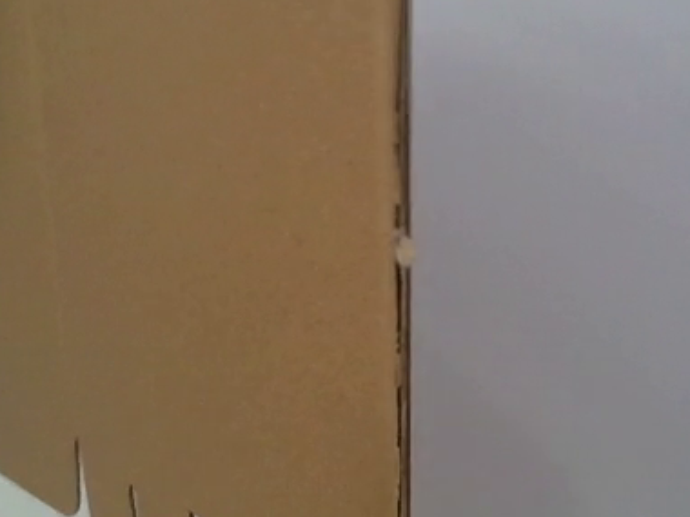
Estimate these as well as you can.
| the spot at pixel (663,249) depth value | 0.326 metres |
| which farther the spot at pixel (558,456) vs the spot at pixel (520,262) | The spot at pixel (520,262) |
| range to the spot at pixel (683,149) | 0.355 metres |
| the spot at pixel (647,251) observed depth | 0.327 metres |
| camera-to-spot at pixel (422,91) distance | 0.421 metres |
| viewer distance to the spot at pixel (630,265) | 0.325 metres |
